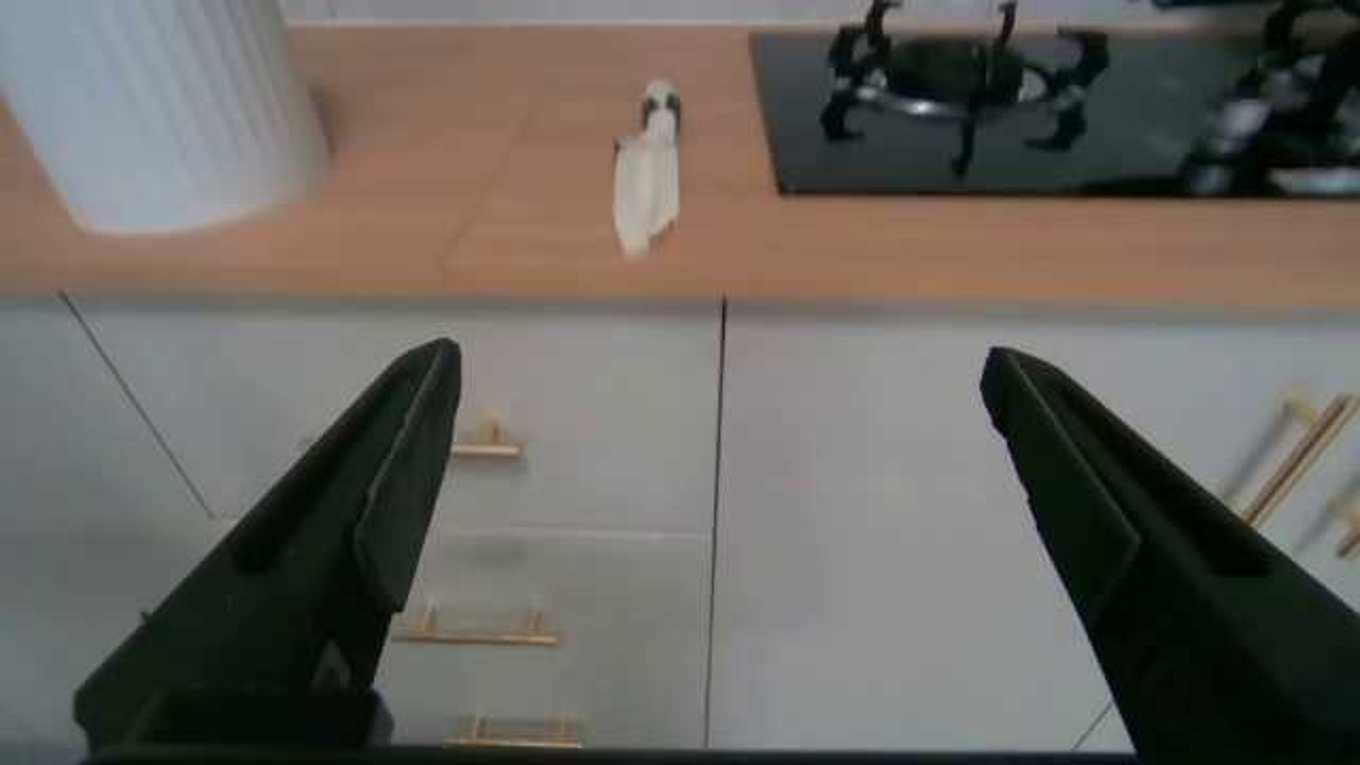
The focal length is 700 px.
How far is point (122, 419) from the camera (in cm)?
44.0
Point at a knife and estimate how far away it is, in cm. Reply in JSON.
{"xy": [644, 173], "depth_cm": 41.3}
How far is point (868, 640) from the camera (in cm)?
59.4
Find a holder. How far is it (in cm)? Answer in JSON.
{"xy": [158, 107], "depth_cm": 35.3}
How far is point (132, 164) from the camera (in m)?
0.359
